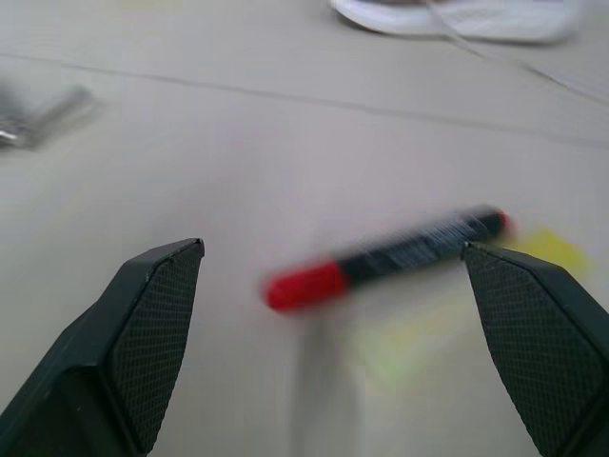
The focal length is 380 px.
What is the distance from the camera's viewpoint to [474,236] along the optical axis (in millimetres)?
179

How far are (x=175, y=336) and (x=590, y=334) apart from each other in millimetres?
76

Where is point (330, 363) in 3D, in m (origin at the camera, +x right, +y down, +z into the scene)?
(0.011, 0.051, 0.143)

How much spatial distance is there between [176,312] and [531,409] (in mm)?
74

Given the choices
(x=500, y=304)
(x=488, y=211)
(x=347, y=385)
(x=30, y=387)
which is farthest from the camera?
(x=488, y=211)

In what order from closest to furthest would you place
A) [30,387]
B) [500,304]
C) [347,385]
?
1. [30,387]
2. [500,304]
3. [347,385]

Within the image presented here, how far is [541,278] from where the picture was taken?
7.0cm

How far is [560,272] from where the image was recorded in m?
0.072

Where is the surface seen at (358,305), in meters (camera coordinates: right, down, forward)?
(0.025, 0.032, 0.161)

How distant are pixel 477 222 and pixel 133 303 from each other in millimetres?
169

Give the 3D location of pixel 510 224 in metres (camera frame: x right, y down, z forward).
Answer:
(0.107, -0.003, 0.191)

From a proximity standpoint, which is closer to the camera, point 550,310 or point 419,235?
point 550,310

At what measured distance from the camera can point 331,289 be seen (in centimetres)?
15.7

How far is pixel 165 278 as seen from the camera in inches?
2.97

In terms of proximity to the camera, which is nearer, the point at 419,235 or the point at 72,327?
the point at 72,327

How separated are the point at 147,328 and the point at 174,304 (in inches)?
0.54

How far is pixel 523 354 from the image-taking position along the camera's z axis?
7.5 centimetres

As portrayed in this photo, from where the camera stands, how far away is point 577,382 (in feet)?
0.199

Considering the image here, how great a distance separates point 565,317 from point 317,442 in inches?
3.53

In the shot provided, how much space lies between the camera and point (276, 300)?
6.02 inches

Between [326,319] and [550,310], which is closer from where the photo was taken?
[550,310]

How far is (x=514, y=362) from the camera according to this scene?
78mm

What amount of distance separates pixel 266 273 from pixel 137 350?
0.100m
